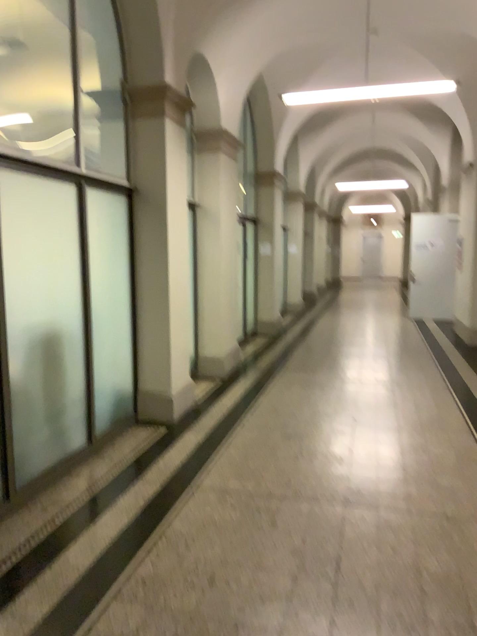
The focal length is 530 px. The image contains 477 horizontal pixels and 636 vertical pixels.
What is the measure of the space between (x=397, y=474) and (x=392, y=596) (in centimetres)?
151

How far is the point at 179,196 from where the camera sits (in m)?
4.94

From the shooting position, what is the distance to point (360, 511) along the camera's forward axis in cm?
338

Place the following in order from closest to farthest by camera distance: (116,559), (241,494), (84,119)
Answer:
(116,559) < (241,494) < (84,119)

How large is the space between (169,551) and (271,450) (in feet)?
5.46

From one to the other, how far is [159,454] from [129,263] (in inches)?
67.7

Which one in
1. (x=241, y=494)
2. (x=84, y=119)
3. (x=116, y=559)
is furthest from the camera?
(x=84, y=119)

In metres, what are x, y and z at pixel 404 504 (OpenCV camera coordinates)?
(1.11, 1.28, 3.50)

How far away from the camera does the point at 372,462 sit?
418 centimetres

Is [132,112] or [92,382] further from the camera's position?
[132,112]

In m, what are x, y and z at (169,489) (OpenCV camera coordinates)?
(-0.48, 1.26, 3.71)

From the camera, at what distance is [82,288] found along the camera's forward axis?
398cm

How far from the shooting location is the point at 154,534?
122 inches

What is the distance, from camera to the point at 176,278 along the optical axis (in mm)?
4977

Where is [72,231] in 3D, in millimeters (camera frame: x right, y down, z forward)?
(-1204, -582, 3836)

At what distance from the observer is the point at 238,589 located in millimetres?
2590

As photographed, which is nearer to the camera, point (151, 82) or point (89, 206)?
point (89, 206)

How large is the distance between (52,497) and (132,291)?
6.44 ft

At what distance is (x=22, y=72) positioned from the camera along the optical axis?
10.6ft

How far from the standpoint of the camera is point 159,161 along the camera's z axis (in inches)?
187

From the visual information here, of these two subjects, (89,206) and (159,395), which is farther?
(159,395)

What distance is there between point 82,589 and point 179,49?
4.39 meters

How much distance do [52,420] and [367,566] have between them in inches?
88.3
